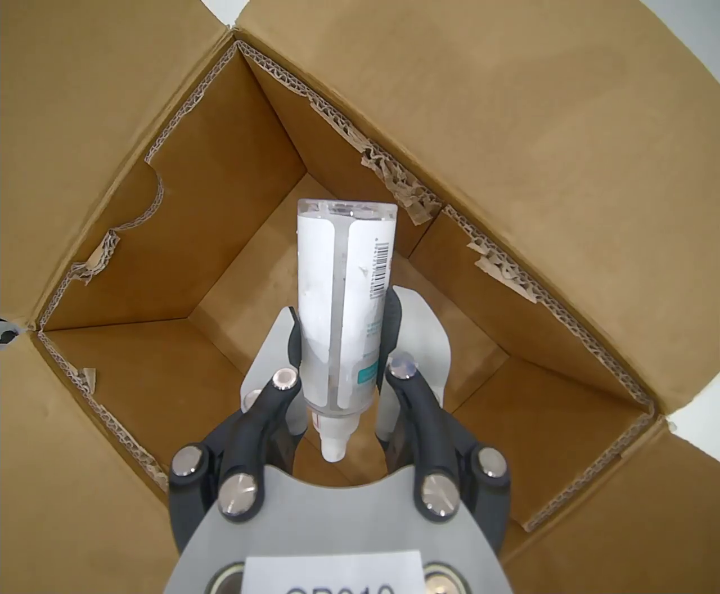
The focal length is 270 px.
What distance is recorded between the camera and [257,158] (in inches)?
8.22

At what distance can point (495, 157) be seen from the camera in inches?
4.77

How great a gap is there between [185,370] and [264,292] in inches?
4.08

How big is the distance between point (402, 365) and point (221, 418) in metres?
0.212

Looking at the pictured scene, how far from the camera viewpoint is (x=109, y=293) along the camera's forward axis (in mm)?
194

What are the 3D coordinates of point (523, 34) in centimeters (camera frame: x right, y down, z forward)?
(8.0, -12.2, 11.2)

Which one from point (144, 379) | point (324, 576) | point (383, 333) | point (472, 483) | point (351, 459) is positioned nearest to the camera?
point (324, 576)

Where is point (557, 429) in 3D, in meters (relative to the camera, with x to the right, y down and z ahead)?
(0.140, 0.089, 0.178)

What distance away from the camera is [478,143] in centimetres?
12.2

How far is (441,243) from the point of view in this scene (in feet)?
0.566

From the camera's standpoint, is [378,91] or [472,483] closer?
[472,483]

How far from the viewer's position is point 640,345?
11.7 centimetres

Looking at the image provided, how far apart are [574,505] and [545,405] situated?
0.068 meters

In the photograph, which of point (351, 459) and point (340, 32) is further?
point (351, 459)

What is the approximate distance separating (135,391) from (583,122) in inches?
12.13

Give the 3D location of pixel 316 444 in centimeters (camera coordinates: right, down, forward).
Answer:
(-3.8, 16.2, 29.9)

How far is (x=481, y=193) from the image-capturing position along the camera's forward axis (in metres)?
0.124

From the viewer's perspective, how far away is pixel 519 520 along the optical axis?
0.160m

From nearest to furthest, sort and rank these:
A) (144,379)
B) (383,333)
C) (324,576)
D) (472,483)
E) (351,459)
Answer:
(324,576) < (472,483) < (383,333) < (144,379) < (351,459)

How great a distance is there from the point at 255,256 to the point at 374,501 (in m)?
0.274

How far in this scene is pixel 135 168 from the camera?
0.484 ft

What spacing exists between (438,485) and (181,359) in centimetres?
26.1

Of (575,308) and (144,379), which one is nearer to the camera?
(575,308)
